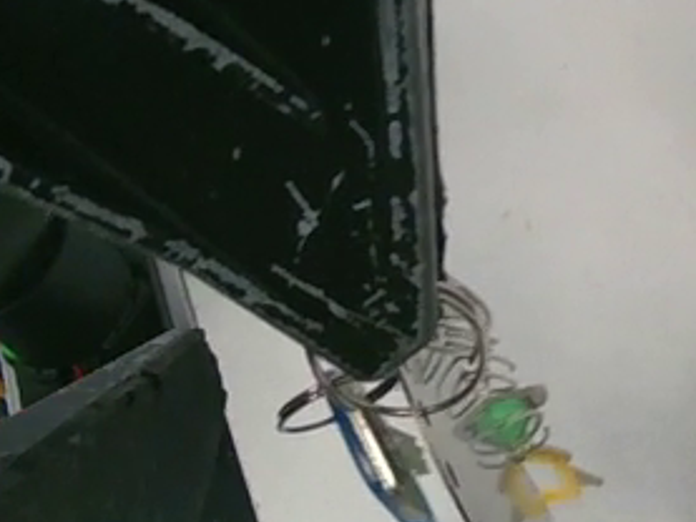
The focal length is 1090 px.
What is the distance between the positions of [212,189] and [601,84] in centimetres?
38.3

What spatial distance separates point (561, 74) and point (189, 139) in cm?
39.4

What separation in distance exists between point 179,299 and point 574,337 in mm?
180

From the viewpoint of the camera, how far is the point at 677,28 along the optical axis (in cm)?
46.9

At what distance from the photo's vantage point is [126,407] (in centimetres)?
12.2

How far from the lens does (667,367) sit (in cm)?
39.4

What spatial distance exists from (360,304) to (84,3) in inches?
1.70

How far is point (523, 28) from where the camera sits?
0.502m

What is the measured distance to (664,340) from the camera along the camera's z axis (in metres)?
0.400

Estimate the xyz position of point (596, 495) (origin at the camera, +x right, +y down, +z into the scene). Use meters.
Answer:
(0.089, 0.084, 0.382)

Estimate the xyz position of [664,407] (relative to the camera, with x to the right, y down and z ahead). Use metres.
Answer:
(0.116, 0.054, 0.387)

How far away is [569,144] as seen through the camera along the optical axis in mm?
461

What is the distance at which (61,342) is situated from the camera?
47.7cm

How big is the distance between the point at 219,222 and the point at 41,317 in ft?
1.196

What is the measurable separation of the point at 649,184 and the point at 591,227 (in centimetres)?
3.0

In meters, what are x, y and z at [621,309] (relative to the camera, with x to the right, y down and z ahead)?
(0.107, 0.019, 0.412)

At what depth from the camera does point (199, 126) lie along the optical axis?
10.9 centimetres

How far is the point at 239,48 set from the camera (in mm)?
103
